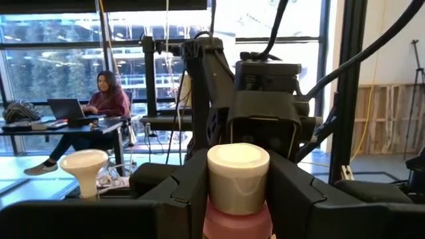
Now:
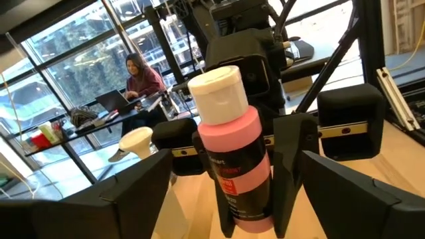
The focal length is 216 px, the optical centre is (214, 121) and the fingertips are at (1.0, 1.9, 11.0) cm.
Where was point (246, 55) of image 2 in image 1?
[283, 117]
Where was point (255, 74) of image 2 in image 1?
[280, 141]
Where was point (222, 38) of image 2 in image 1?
[253, 92]
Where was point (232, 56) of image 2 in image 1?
[266, 114]
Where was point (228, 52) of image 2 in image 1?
[261, 108]
